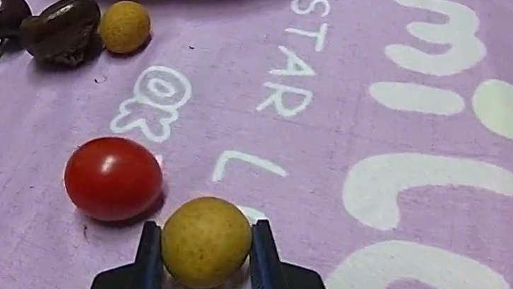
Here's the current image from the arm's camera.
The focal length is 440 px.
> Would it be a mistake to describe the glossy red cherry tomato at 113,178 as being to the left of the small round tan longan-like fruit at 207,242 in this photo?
No.
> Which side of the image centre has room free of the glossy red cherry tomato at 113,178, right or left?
Right.
